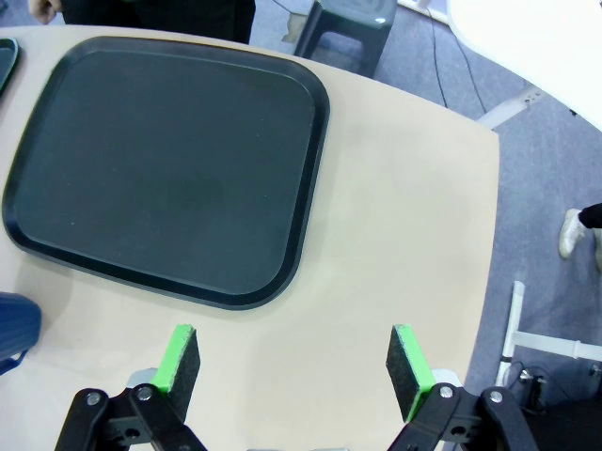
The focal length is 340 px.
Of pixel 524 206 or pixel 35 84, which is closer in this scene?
pixel 35 84

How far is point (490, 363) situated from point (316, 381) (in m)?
1.336

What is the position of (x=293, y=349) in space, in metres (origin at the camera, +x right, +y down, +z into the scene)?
(-0.008, 0.116, 0.323)

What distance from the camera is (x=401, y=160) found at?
0.365 m

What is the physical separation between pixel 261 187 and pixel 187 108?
0.120m

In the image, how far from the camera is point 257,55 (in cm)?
34.4

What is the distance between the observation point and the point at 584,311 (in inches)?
54.61

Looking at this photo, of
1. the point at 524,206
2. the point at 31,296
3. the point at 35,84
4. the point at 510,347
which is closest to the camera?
the point at 31,296

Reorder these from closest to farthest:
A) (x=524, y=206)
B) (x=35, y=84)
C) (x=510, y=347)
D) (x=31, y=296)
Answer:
1. (x=31, y=296)
2. (x=35, y=84)
3. (x=510, y=347)
4. (x=524, y=206)

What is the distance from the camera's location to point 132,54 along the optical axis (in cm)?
33.0

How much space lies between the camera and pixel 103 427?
0.246 feet

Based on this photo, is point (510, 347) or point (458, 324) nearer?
point (458, 324)

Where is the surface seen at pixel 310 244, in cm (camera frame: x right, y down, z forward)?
(0.9, 1.2, 33.9)

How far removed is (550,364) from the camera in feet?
4.281

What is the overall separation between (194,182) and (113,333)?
0.175 metres

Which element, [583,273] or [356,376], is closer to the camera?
[356,376]

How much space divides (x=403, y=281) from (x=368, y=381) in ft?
0.368

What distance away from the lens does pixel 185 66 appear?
1.108 ft

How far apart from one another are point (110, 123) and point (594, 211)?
6.169 ft

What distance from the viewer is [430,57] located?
4.624 feet

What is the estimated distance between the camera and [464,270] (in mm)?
361

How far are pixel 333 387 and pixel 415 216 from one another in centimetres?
20.2

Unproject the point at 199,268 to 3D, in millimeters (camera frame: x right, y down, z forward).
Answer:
(-97, 34, 315)
